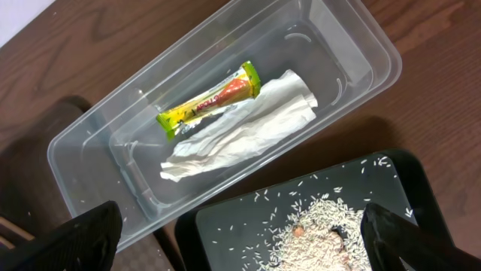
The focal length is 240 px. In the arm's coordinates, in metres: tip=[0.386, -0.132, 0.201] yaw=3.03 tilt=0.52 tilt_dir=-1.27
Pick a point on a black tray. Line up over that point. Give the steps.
Black tray: pixel (393, 184)
Spot straight below the gripper: (276, 170)
Offset right in the image ≈ 0.129 m
Offset up in the image ≈ -0.012 m
Image right, in the arm's axes = (cos(yaw), sin(yaw)) = (cos(3.03), sin(3.03)) = (-0.994, 0.111)
Image up, in the arm's axes = (-sin(yaw), cos(yaw)) = (-0.111, -0.994)
Move = offset right × image right + offset up × image up = 0.129 × (-0.994, 0.111) + (-0.012) × (-0.111, -0.994) = (-0.127, 0.026) m
Goal = tip + move = (0.386, -0.132) + (-0.127, 0.026) = (0.259, -0.106) m
Length of the move = √((-0.127)² + 0.026²) = 0.130 m
Lined up to begin with (within 0.02 m)? 0.130 ≥ 0.02, so no
